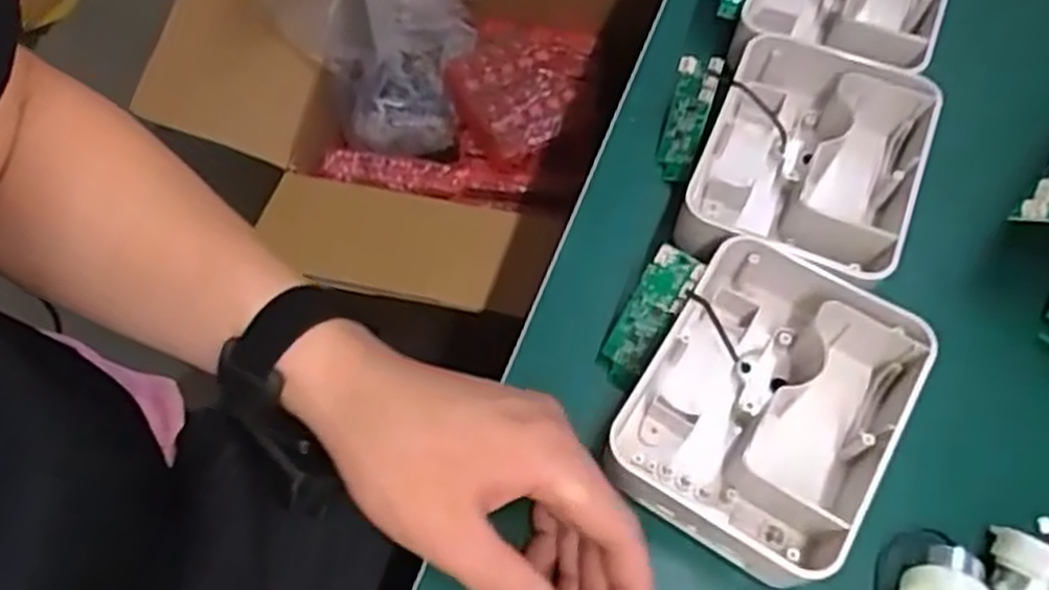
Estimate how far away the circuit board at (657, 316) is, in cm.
38.2
